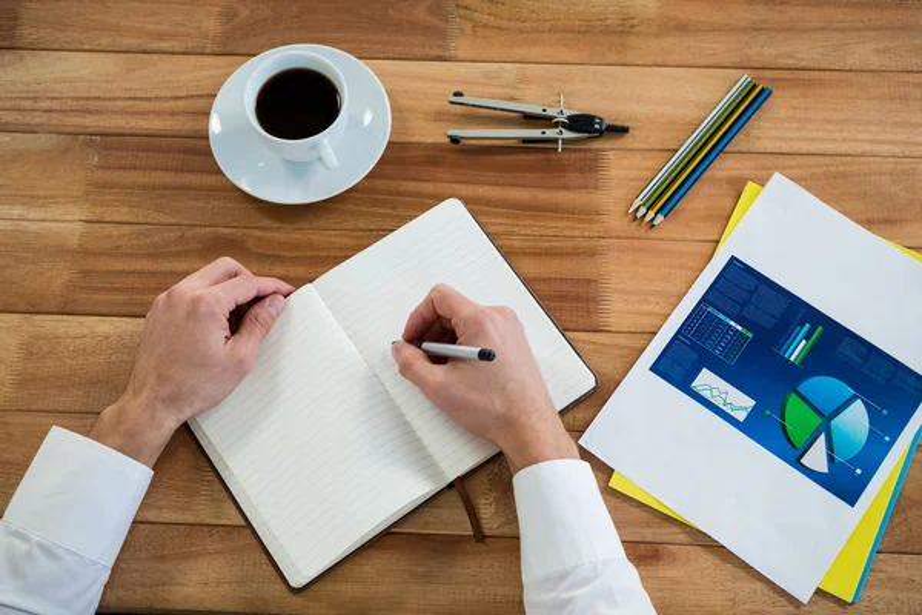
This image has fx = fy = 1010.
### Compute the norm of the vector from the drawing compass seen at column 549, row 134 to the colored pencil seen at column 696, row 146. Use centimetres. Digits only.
12.8

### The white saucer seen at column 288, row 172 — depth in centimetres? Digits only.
84.4

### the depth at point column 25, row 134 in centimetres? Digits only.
88.2

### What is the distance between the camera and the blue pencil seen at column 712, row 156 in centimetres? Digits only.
87.2

